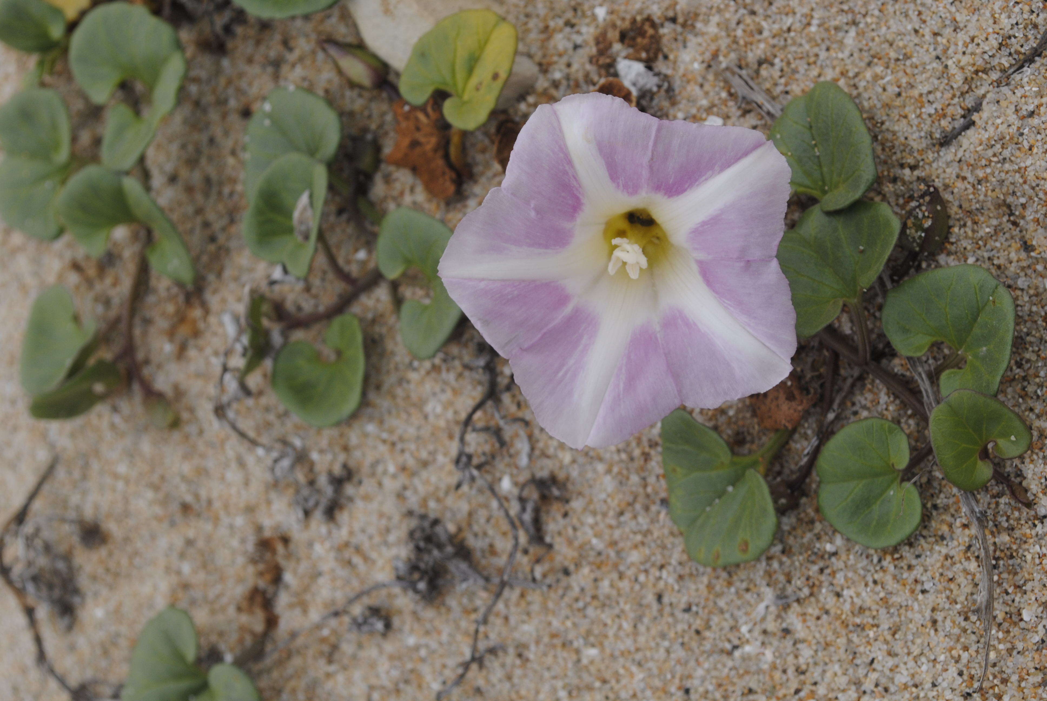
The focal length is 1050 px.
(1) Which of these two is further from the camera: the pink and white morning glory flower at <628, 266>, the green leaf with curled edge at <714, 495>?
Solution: green leaf with curled edge
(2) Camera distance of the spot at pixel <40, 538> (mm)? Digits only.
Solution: 205
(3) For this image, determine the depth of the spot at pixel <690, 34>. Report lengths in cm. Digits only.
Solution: 15.7
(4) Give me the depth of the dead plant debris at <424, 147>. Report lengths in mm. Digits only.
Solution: 166
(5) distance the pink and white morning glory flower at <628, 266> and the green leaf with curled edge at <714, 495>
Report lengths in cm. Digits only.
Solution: 3.9
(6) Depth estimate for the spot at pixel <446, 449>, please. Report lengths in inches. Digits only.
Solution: 6.7
